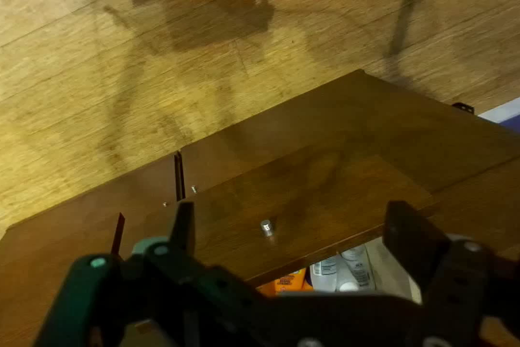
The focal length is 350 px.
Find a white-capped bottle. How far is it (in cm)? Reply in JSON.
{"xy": [326, 283], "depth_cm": 52.8}
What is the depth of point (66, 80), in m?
1.138
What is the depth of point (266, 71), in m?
1.220
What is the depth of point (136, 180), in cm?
121.4
